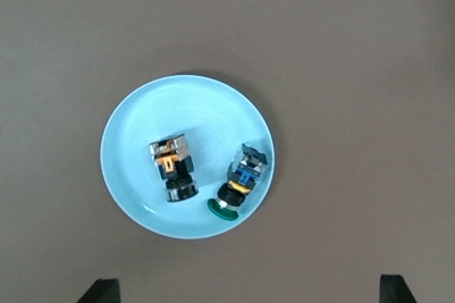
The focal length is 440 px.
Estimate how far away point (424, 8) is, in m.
0.468
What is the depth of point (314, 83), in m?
0.480
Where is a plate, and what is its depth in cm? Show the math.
Location: (129, 173)
Edges: (100, 157), (275, 157)
Apparent span = 275 - 100 = 175 px
Physical span ~ 18.7 cm
Distance from the camera = focal length * physical span / apparent span = 440 * 18.7 / 175 = 47.0 cm
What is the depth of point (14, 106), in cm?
46.3
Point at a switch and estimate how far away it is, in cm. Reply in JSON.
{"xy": [174, 167], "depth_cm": 45.3}
